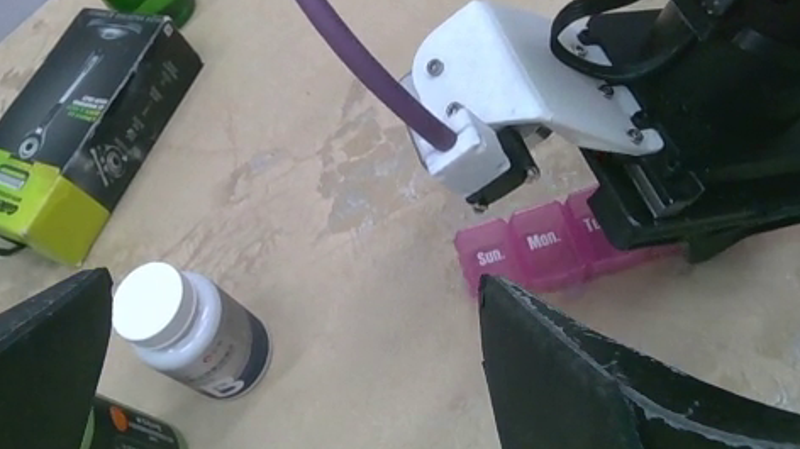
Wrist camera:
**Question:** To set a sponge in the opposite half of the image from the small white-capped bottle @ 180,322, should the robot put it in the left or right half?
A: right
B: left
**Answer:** A

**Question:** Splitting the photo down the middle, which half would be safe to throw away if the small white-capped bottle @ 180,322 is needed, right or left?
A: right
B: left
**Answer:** A

